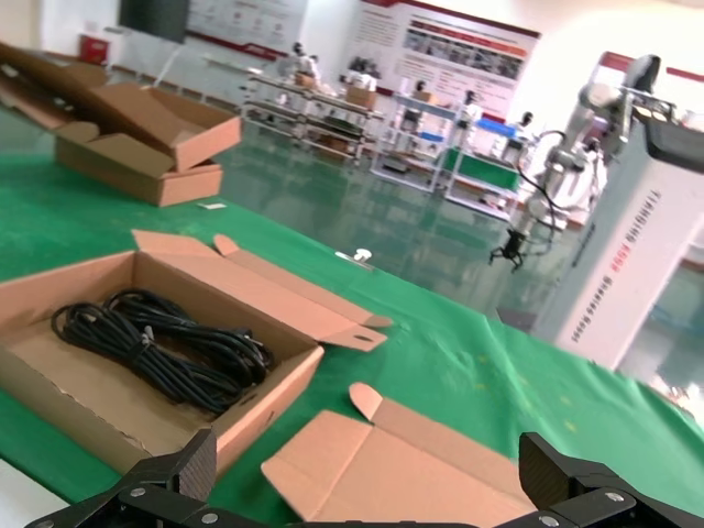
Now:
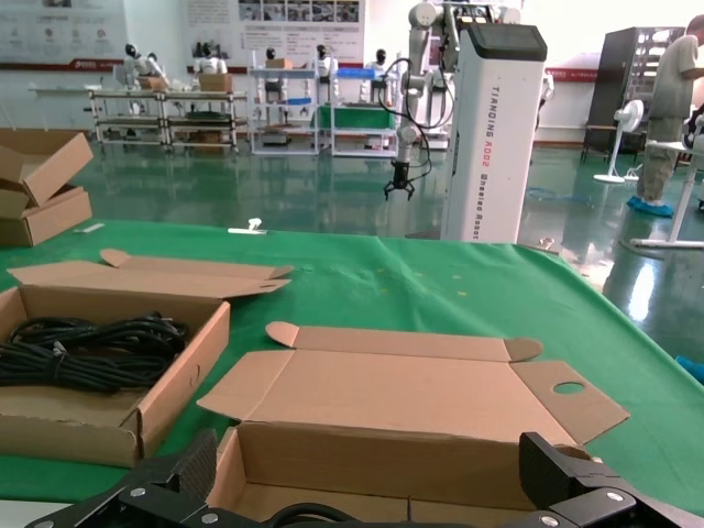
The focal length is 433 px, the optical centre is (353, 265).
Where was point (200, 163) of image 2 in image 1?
[320, 164]
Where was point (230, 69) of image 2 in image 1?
[378, 89]
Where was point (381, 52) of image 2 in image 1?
[528, 114]
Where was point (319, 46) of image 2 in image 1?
[468, 92]
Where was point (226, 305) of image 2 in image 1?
[319, 350]
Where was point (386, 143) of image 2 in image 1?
[502, 203]
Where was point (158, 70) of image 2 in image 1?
[314, 72]
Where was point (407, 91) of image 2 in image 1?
[552, 165]
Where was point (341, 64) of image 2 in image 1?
[484, 114]
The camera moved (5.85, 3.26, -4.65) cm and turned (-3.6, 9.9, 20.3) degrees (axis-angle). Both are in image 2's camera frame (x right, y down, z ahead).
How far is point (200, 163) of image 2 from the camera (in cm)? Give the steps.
In image 1: (320, 164)
Lens distortion: small
With the camera's turn undone = (320, 164) rotated by (3.6, -9.9, -20.3) degrees = (203, 164)
Disparity in x = 203 − 200 = 3 px, too small to triangulate
Depth ≈ 448.3 cm
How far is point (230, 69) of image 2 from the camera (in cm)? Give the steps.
In image 1: (378, 89)
Lens distortion: small
With the camera's turn undone = (378, 89) rotated by (3.6, -9.9, -20.3) degrees = (233, 69)
Disparity in x = 233 − 230 = 3 px, too small to triangulate
Depth ≈ 527.7 cm
